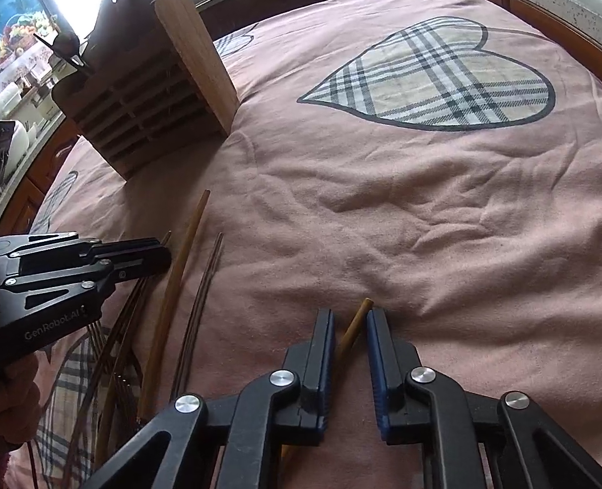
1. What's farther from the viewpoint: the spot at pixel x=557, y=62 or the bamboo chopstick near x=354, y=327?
spot at pixel x=557, y=62
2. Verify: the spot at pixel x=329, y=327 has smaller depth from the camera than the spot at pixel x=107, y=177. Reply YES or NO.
YES
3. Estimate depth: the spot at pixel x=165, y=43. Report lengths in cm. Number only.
18.0
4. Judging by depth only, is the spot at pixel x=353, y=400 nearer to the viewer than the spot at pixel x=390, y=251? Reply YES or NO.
YES
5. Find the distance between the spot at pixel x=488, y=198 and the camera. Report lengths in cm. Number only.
12.4
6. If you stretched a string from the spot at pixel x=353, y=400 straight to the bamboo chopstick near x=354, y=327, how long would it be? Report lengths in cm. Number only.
2.9
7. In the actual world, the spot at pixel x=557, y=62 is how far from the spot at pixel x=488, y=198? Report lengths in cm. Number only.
17.7
